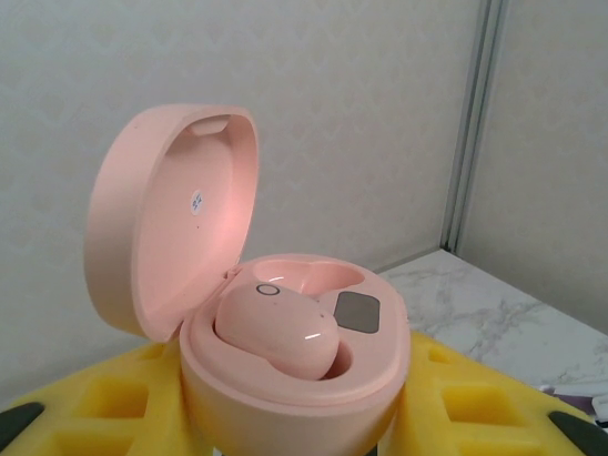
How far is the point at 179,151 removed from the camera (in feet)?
0.26

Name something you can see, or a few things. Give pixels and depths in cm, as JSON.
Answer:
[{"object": "charging case", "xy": [282, 406], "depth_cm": 5.8}, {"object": "frame post", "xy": [476, 107], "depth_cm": 84.7}, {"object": "walls", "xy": [360, 95], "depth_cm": 69.4}, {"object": "seated earbud", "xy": [276, 328], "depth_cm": 6.6}]

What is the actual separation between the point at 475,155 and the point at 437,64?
218 millimetres

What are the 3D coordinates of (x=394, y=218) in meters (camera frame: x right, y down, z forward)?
(0.180, -0.020, 0.870)

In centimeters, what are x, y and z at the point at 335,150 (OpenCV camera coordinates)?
(5.2, -12.7, 71.0)

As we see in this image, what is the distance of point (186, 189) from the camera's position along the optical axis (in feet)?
0.28

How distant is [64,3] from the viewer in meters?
0.43

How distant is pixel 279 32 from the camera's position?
571 millimetres

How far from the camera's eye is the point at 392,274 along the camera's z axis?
84.8 centimetres

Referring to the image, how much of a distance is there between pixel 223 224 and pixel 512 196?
2.846 ft

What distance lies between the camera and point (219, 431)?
2.53 inches

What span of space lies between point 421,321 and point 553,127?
1.345 feet

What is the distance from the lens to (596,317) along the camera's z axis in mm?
775

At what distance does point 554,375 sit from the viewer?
619 mm

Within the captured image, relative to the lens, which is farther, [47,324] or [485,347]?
[485,347]

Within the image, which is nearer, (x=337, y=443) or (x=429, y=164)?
(x=337, y=443)

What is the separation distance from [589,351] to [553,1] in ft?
1.83

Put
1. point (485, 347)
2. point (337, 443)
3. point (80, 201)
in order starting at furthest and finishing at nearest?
point (485, 347) → point (80, 201) → point (337, 443)
